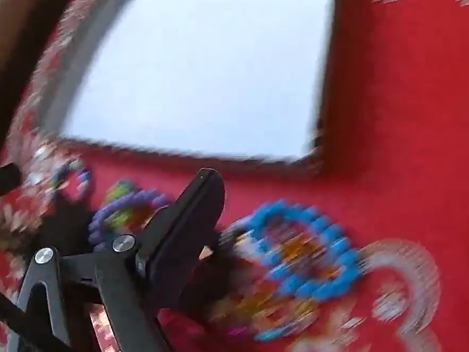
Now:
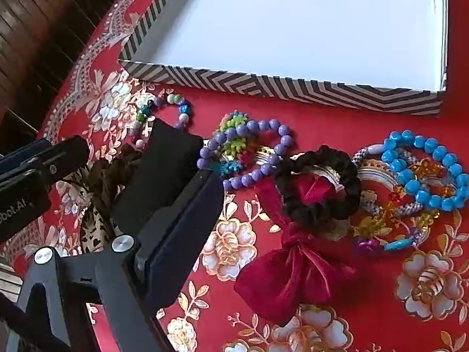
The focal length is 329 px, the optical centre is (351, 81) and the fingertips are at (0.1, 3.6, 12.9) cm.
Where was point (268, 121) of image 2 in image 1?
[149, 190]
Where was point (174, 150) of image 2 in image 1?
[71, 223]
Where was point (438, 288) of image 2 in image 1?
out of view
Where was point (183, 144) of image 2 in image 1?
[78, 217]
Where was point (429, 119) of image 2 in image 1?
[311, 181]
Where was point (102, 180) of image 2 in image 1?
[24, 249]
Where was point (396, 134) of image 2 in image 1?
[267, 205]
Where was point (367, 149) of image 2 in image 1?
[237, 224]
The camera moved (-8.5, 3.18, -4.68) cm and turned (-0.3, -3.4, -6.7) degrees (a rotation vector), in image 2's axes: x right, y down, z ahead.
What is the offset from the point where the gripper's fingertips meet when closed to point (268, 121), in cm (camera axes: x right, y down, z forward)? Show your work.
In image 1: (149, 190)
Lens distortion: too large to triangulate
Depth ≈ 26.1 cm
Right of the camera = (x - centre x) * depth / focal length = (268 - 351) * 26.1 / 329 = -6.6 cm
Down from the camera = (y - centre y) * depth / focal length = (121 - 81) * 26.1 / 329 = 3.2 cm
From the fingertips = (right, down, depth) - fingertips = (-6.6, 3.2, 26.1) - (0.1, 3.6, 12.9) = (-6.7, -0.4, 13.2) cm
Between the fingers? no
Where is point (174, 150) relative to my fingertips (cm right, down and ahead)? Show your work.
In image 1: (71, 223)
Lens distortion: too large to triangulate
Depth ≈ 23.1 cm
Right of the camera ≈ -14.1 cm
Down from the camera ≈ 5.5 cm
From the fingertips = (right, down, depth) - fingertips = (-14.1, 5.5, 23.1) - (0.1, 3.6, 12.9) = (-14.2, 1.9, 10.2) cm
Between the fingers? no
